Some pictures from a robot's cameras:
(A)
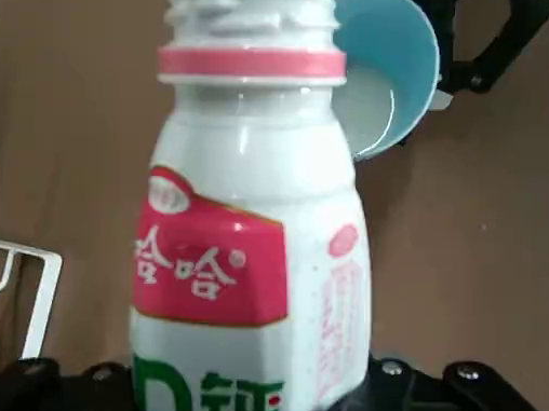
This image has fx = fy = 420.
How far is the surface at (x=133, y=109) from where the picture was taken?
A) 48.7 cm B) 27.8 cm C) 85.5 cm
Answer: B
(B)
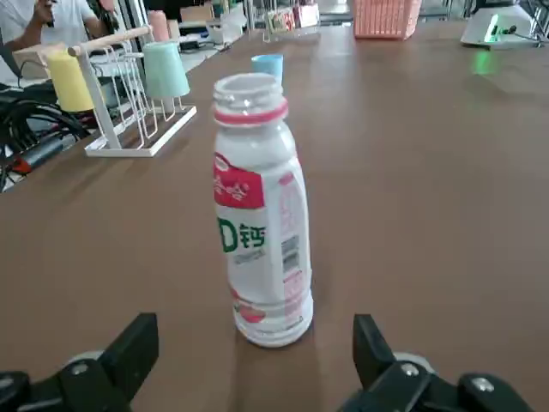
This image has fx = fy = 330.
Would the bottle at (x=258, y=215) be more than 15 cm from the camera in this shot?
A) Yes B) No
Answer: A
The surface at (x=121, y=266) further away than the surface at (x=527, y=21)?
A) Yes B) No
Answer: B
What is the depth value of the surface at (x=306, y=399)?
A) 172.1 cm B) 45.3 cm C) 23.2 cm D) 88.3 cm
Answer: C
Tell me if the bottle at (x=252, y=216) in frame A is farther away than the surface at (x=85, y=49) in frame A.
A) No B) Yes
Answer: A
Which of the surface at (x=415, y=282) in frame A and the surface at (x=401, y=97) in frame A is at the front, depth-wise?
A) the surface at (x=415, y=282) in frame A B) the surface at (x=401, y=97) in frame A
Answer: B
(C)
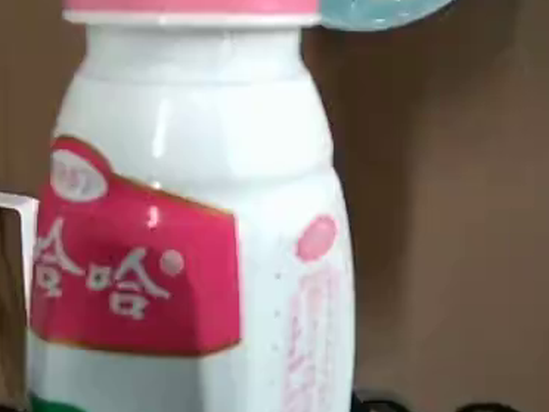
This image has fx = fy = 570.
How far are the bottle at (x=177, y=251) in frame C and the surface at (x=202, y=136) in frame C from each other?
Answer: 1.6 cm.
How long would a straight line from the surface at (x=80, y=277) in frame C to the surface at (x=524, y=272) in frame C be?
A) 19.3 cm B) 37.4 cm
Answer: A
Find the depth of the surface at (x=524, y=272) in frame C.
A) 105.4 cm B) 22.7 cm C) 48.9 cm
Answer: B
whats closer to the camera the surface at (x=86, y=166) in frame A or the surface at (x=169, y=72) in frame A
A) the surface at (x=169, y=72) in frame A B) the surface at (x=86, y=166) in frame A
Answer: A
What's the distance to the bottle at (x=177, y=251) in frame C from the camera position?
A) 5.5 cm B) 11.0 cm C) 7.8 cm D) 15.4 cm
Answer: C
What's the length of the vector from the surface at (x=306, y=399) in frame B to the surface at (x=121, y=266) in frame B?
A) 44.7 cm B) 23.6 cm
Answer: B
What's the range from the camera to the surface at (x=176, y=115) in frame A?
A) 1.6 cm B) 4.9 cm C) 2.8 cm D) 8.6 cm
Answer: D
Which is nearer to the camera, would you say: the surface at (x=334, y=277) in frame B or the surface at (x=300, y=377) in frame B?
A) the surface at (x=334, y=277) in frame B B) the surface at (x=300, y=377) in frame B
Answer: B
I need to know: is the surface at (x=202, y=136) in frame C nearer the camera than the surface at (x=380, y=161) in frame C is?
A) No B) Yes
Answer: B
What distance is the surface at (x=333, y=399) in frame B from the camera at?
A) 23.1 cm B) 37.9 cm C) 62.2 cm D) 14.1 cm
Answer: A
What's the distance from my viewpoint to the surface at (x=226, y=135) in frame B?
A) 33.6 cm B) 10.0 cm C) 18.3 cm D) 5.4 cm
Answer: C
